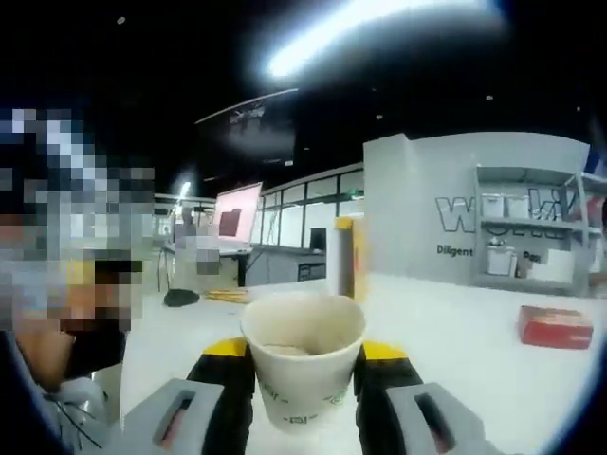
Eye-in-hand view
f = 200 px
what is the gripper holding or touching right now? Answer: a white paper cup
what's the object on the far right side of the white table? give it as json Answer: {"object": "red box"}
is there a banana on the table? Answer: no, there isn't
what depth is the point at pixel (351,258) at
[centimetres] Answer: 50 cm.
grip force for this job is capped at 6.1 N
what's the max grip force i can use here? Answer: the grip force is capped at 6.1 N.
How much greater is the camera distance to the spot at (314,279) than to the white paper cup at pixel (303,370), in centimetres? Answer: 244 cm.
